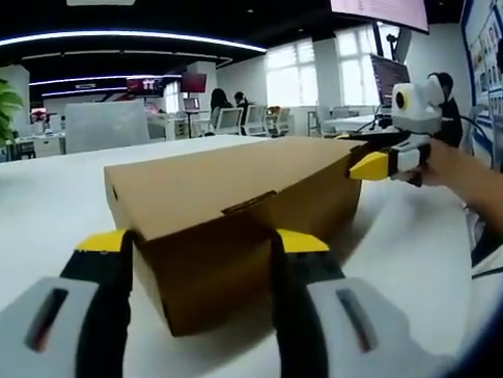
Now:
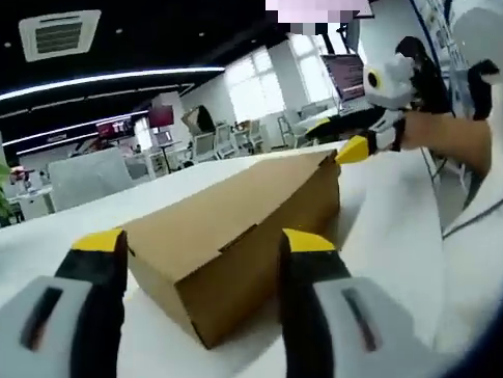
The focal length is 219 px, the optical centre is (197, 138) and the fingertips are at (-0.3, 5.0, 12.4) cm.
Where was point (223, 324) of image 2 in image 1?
[198, 312]
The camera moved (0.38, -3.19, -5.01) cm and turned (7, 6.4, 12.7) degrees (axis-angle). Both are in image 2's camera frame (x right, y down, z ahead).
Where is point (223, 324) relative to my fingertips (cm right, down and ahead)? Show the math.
In image 1: (198, 312)
Lens distortion: too large to triangulate
Depth: about 13.4 cm
Right of the camera: about 2.2 cm
Down from the camera: about 15.7 cm
From the fingertips = (right, down, depth) - fingertips = (2.2, 15.7, 13.4) - (-0.3, 5.0, 12.4) = (2.5, 10.7, 1.0) cm
Between the fingers? no
